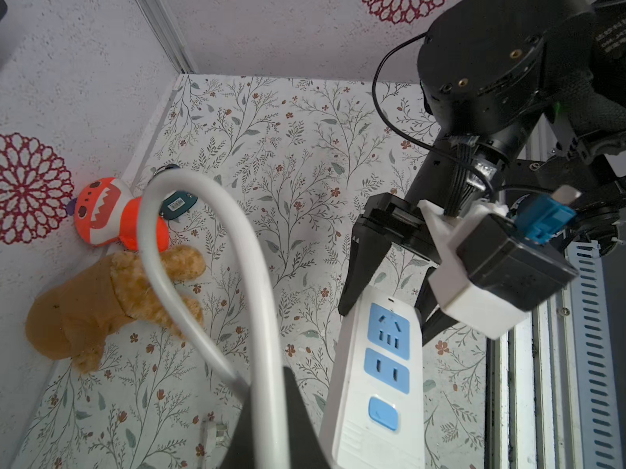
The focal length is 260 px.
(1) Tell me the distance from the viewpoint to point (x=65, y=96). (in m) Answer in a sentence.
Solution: Measured from the camera, point (x=65, y=96) is 0.405 m away.
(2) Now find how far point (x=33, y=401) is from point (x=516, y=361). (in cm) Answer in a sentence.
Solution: A straight line from point (x=516, y=361) to point (x=33, y=401) would be 79.6 cm long.
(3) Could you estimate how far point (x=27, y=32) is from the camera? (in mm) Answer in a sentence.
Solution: Along the camera's viewing axis, point (x=27, y=32) is 340 mm out.
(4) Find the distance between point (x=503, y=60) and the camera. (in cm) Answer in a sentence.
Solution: The camera is separated from point (x=503, y=60) by 15.5 cm.
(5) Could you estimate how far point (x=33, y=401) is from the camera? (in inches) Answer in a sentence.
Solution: The distance between the lens and point (x=33, y=401) is 16.4 in.
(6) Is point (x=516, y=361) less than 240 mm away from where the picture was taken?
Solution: No.
